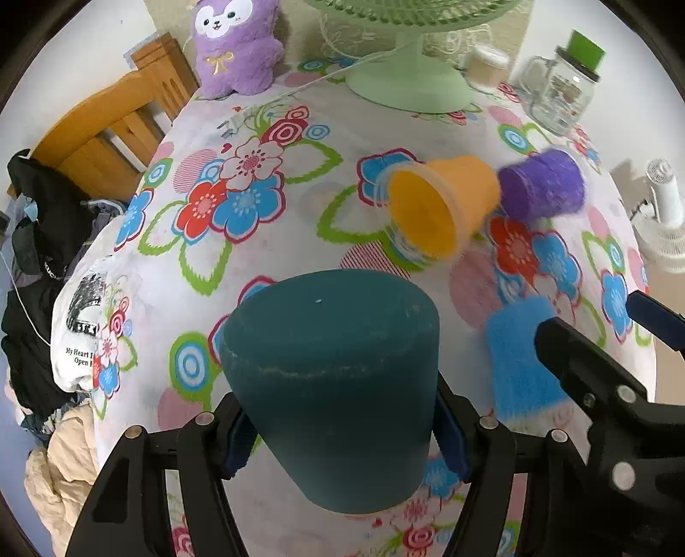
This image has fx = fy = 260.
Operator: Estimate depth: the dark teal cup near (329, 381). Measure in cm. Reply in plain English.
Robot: In camera coordinates, the dark teal cup near (329, 381) has a depth of 5.7 centimetres.
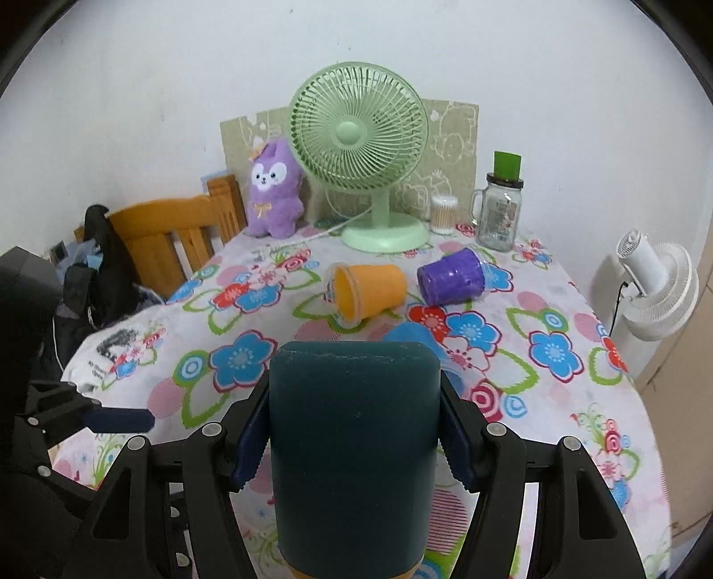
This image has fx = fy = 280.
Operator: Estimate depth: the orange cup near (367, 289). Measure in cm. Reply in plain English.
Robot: In camera coordinates, the orange cup near (367, 289) has a depth of 29.5 centimetres.
